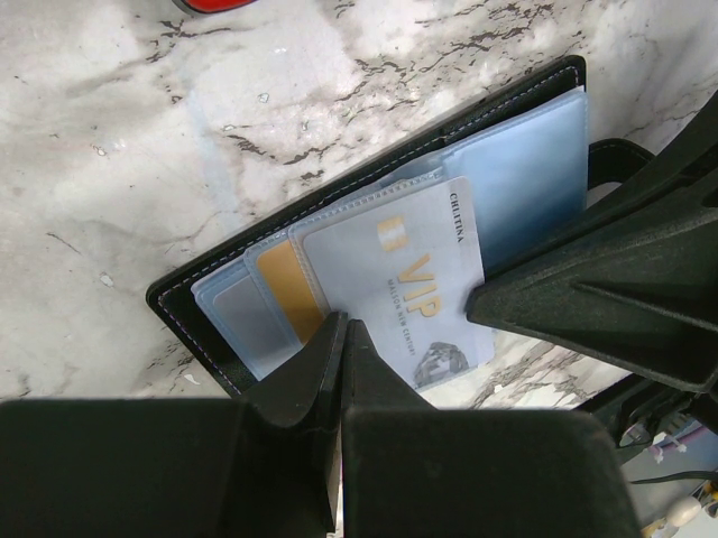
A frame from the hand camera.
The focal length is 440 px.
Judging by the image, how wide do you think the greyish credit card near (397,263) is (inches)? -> ~2.2 in
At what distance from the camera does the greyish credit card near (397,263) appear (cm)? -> ~14.6 cm
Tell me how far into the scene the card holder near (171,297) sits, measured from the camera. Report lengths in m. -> ~0.127 m
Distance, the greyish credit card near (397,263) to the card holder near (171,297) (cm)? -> ~7.1 cm
